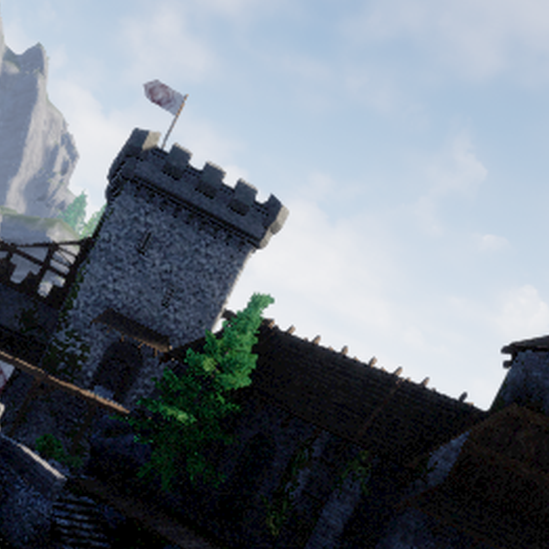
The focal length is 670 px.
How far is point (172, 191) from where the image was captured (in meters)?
45.5

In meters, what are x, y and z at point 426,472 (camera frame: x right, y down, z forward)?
(4.74, 6.60, 22.77)

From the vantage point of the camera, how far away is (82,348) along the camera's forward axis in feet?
143

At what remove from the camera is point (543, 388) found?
2607 centimetres

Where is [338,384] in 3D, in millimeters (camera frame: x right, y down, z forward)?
(2406, 4711, 28663)

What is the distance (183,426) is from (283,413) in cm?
441

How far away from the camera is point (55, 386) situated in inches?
1575

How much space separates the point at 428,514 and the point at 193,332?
27.1m

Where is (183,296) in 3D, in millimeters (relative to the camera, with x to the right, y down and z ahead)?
(-6502, 1654, 46109)

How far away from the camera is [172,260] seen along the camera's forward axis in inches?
1808

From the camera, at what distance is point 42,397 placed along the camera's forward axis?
4191 centimetres

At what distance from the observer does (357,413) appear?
27458mm

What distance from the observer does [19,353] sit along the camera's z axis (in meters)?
44.3

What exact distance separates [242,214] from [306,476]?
23.9 meters

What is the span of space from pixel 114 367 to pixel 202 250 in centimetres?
1297

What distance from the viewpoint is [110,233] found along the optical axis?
44442mm
